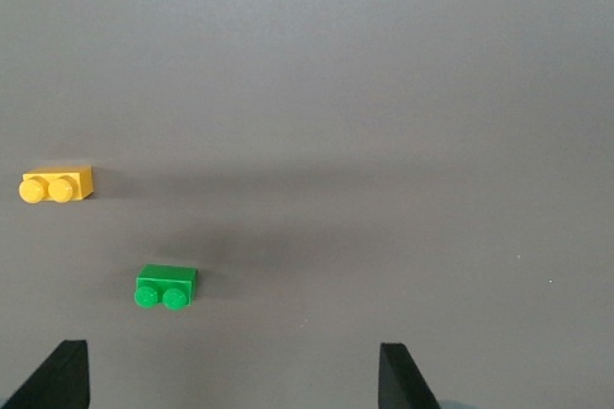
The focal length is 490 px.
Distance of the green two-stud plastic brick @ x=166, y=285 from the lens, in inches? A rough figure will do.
I'd estimate 22 inches.

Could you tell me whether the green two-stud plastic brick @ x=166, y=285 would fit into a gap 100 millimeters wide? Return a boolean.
True

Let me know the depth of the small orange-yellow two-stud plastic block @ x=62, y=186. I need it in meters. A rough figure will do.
Roughly 0.52 meters from the viewpoint.

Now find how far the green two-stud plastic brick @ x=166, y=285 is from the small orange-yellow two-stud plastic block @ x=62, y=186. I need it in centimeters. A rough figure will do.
Best guess: 16 centimeters.

